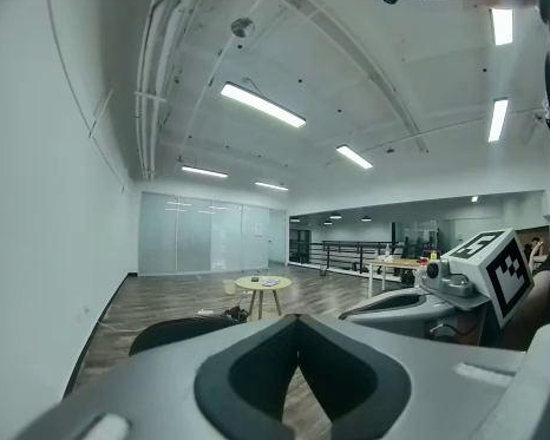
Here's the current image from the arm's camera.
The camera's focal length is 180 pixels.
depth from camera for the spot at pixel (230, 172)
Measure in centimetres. About 555.7 cm.
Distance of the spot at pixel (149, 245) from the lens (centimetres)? About 432.4 cm.
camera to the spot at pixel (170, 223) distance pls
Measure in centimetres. About 469.0 cm.
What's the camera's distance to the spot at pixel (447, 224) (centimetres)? About 399.8 cm.
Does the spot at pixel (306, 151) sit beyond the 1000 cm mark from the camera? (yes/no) No.
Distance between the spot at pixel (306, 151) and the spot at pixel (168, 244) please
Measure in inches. About 179.7 in.
